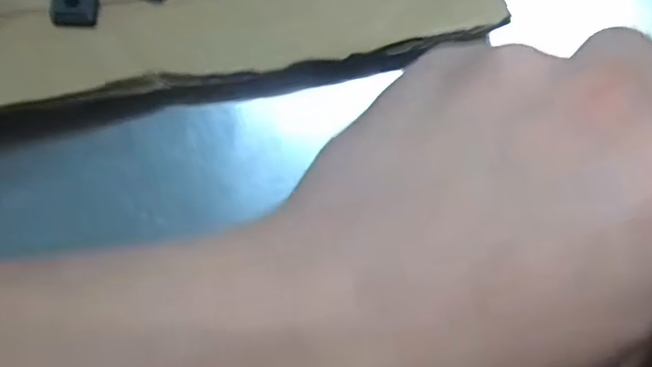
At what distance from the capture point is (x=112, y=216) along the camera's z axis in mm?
165

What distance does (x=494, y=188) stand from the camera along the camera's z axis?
0.103 m

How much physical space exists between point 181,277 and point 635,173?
0.410 feet

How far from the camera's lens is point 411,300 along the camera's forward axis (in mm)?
99

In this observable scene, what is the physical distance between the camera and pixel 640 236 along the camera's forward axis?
0.094 metres

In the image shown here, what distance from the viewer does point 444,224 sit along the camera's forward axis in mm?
102

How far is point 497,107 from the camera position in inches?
4.14

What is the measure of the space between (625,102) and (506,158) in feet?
0.085

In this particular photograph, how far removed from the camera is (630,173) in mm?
96

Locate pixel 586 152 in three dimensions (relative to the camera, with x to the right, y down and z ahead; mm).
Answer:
(51, -6, 98)

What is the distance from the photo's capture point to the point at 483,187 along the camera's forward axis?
10.3 centimetres

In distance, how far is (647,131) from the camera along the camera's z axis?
0.098 m

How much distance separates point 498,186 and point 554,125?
0.053 feet

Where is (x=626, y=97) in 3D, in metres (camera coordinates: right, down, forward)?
(0.060, -0.017, 0.100)

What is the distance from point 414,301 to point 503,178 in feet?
0.099

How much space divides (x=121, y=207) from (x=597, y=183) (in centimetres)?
13.7

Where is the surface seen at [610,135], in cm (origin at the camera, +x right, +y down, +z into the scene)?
(5.6, -0.9, 9.8)
